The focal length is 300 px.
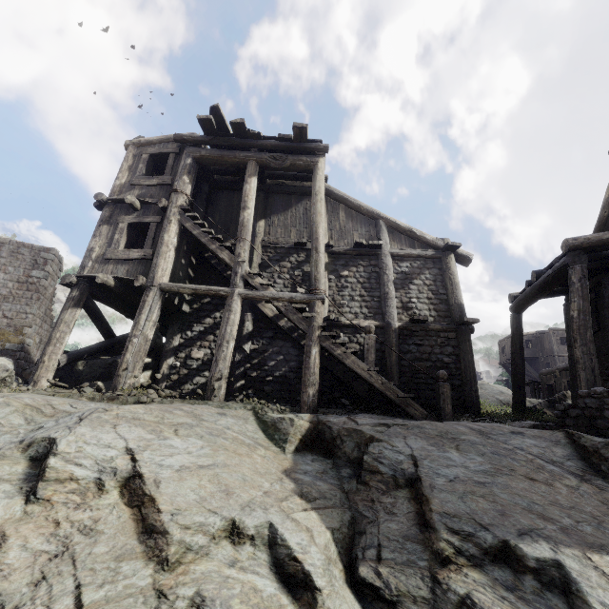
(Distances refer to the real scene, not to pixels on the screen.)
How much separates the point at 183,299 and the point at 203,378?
2.70 metres

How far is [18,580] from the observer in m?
2.71

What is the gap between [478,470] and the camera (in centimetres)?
438

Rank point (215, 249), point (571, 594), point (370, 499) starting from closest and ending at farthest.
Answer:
point (571, 594), point (370, 499), point (215, 249)

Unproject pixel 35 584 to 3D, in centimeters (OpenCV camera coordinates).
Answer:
(-237, 247, 269)

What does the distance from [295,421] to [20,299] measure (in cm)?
1928

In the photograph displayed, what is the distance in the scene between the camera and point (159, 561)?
2963 millimetres

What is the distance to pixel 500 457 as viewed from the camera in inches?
183

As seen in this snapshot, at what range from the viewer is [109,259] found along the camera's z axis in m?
9.09

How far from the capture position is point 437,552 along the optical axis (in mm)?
3502

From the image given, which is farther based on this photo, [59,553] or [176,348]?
[176,348]

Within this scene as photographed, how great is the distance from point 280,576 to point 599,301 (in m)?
13.5

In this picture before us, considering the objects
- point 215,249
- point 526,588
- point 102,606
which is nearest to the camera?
point 102,606

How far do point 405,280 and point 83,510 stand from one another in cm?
1046

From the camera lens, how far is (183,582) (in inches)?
115

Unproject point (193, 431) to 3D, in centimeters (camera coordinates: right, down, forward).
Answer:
(-174, 199, 477)

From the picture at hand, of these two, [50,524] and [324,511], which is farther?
[324,511]

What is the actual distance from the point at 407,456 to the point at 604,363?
398 inches

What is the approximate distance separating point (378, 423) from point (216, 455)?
3101 millimetres

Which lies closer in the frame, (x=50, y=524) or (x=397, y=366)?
(x=50, y=524)

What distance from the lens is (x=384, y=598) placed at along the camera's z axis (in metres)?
3.37

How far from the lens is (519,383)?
12.1 metres

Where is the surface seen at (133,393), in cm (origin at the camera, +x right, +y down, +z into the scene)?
(-356, 185, 634)
